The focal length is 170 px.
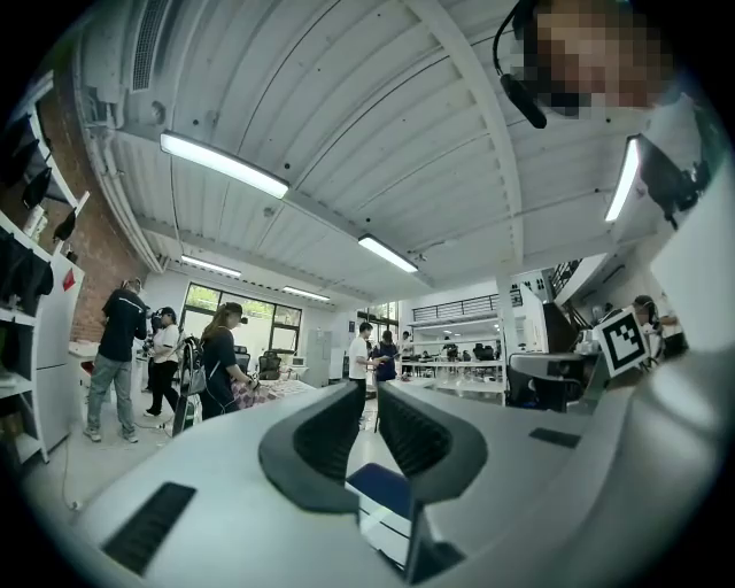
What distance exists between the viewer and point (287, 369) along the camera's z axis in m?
4.477

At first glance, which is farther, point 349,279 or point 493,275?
point 349,279

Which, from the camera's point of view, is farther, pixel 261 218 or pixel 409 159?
pixel 261 218

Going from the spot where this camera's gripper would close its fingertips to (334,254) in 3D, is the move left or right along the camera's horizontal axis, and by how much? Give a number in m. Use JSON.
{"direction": "left", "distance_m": 0.565}

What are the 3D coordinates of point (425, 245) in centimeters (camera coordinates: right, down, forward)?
(97.3, -84.9, 265.9)

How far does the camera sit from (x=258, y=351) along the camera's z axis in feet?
13.830

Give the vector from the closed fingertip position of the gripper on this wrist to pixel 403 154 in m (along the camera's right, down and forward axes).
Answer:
(0.344, -1.376, 1.201)

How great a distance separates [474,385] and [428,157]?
3.425 metres

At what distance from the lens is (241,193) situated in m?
1.661

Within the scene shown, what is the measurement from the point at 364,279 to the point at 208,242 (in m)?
3.349

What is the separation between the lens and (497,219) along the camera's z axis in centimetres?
191.4

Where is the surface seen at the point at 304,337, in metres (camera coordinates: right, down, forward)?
(-1.850, 1.215, 5.061)

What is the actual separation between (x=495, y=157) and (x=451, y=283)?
275.9 centimetres

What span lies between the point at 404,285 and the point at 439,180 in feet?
9.782

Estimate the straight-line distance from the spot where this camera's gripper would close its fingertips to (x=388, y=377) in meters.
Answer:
3.221

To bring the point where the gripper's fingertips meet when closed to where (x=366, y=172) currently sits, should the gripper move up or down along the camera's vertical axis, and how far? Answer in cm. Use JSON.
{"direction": "up", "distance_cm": 131.6}

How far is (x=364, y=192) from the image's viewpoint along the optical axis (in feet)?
5.791

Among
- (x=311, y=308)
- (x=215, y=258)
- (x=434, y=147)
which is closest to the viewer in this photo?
(x=434, y=147)

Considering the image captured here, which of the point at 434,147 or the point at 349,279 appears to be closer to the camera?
the point at 434,147

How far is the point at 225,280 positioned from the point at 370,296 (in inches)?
161.15

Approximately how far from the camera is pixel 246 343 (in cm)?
400.2

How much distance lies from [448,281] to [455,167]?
8.866 ft

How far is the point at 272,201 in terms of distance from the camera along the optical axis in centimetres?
184.8

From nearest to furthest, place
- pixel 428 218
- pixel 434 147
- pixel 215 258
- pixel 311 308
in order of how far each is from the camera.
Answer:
pixel 434 147 < pixel 428 218 < pixel 215 258 < pixel 311 308

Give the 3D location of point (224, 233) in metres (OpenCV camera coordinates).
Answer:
(-2.388, -1.083, 2.361)

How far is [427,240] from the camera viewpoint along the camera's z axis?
100.09 inches

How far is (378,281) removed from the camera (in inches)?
165.29
